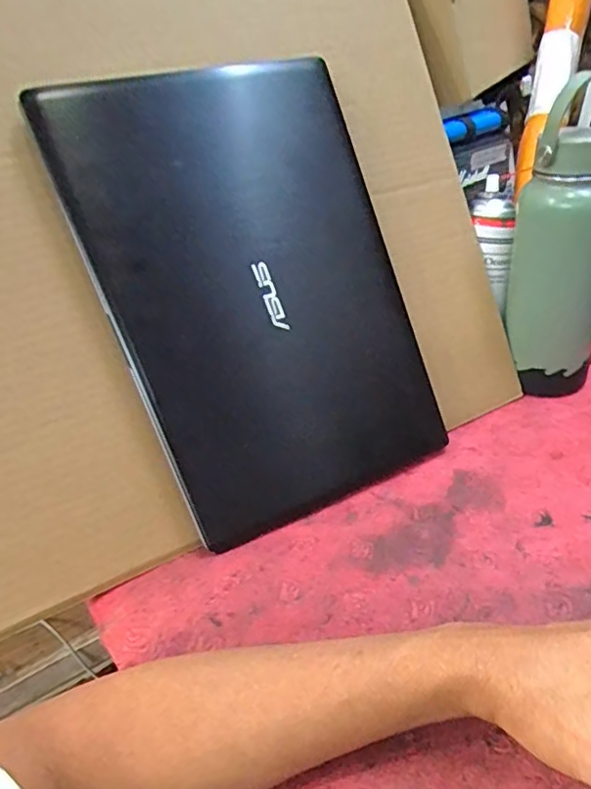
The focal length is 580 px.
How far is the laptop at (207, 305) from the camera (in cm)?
45.1
